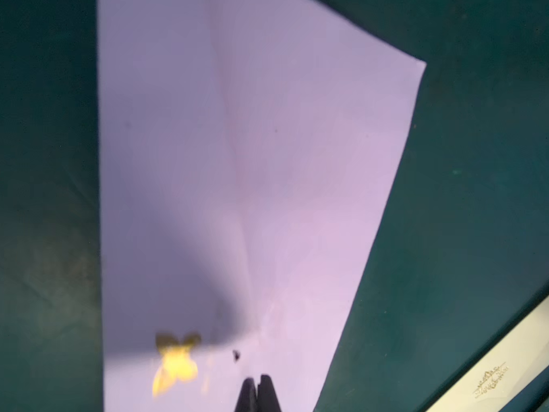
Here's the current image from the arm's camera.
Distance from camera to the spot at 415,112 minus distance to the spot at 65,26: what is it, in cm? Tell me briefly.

Close to 4.9 centimetres.

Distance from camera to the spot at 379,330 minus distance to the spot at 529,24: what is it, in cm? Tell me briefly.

Close to 3.4 centimetres.

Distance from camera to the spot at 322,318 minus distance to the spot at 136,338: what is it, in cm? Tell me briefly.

Close to 3.5 centimetres.

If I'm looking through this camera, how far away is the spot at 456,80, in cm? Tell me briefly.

Estimated at 12.1 centimetres.

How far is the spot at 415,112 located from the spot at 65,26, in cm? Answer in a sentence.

It's about 12.2 centimetres.

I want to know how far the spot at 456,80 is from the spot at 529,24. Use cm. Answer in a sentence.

I'd say 4.0 centimetres.

